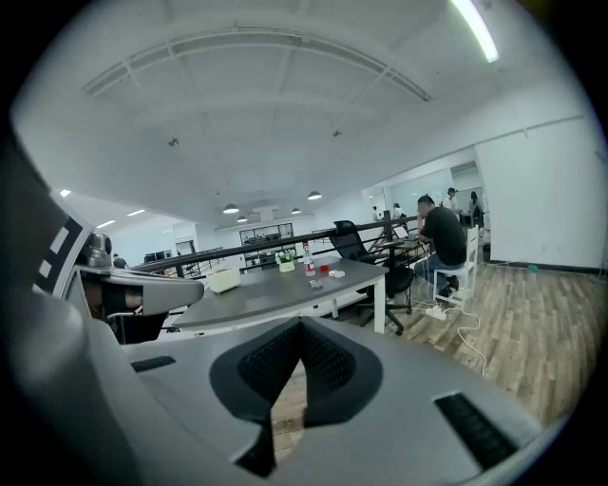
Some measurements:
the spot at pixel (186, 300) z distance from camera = 0.11m
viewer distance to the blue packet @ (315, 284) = 0.75m
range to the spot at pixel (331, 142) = 3.30m
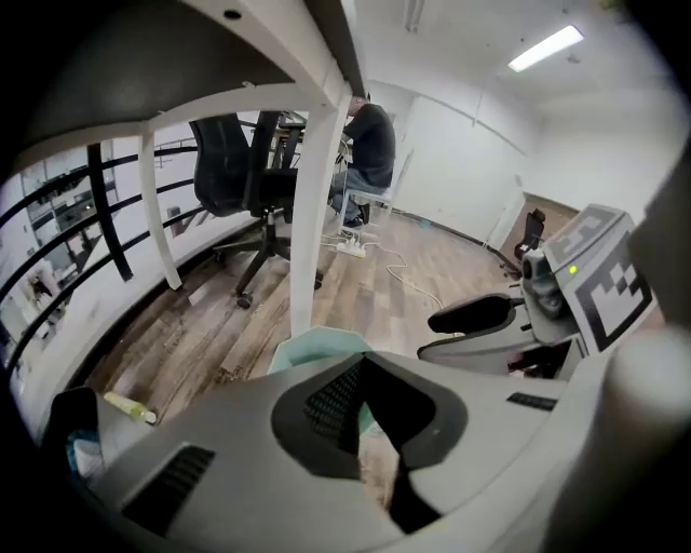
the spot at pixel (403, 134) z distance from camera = 2.25m
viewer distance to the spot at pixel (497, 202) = 2.40m
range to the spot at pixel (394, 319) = 0.78m
